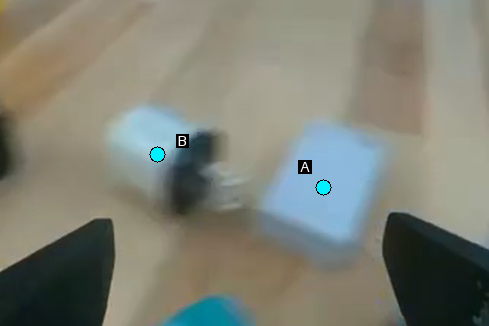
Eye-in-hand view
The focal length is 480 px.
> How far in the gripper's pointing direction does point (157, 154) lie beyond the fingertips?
about 7.1 cm
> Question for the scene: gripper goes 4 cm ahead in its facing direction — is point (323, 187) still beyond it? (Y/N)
Y
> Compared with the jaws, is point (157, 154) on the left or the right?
left
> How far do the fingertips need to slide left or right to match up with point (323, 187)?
right 3.5 cm
